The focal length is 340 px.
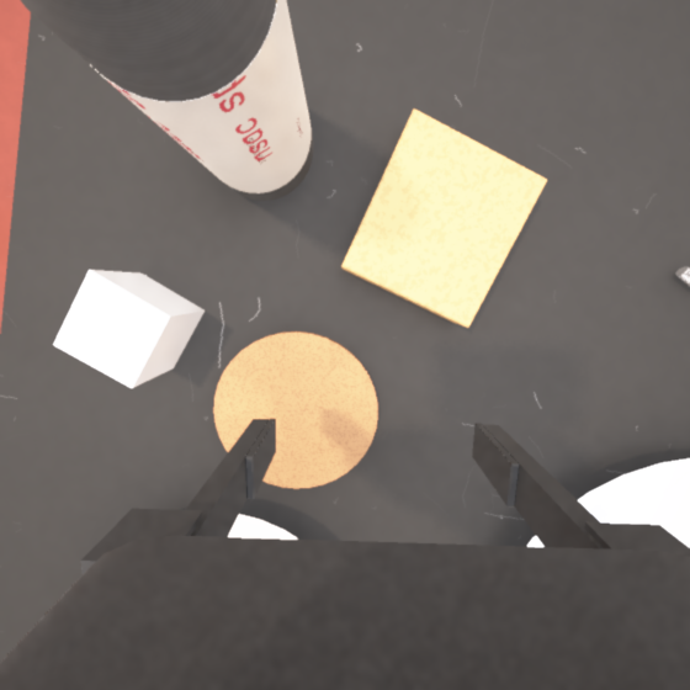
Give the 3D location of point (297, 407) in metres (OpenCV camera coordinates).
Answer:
(-0.027, 0.035, 0.192)

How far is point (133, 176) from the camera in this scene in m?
0.174

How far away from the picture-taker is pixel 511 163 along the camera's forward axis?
15.5 centimetres

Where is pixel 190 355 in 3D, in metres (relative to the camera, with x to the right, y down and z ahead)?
(-0.087, 0.006, 0.190)

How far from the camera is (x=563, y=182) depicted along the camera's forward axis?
0.176 metres

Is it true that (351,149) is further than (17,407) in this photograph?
No

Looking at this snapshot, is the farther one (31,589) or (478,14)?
(31,589)

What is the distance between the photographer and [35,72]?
0.166 m

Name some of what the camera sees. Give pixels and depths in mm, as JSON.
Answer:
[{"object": "bottle", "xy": [203, 79], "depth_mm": 76}, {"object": "block", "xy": [127, 325], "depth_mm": 149}, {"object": "coaster", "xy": [303, 404], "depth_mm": 191}, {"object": "box", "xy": [442, 219], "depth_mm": 159}]

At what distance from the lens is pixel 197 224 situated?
179 mm

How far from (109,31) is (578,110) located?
0.203 m

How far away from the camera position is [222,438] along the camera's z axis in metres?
0.194

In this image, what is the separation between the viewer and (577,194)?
17.7 centimetres

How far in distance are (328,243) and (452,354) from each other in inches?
3.63

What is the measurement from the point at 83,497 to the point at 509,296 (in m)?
0.276

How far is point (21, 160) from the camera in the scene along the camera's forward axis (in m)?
0.173

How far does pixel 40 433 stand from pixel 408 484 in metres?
0.219

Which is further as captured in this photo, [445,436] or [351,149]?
[445,436]
